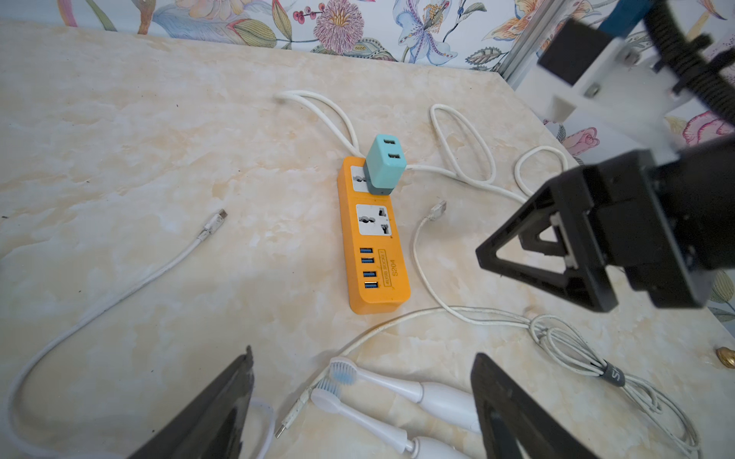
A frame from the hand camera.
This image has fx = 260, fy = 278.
[request] jaws right of the rounded teal adapter @ (x=385, y=166)? Answer yes or no.
[reply] No.
[request] Looking at this image, if the gripper moves 60 millimetres forward, will the fingertips travel beyond the glossy orange power strip @ (x=376, y=254)? Answer yes or no.
[reply] No.
[request] Can you say whether moving the gripper left would take it toward the glossy orange power strip @ (x=376, y=254)? Answer yes or no.
[reply] No.
[request] From the glossy orange power strip @ (x=376, y=254), is the rounded teal adapter @ (x=385, y=166) down or up in the frame?
[reply] Up.
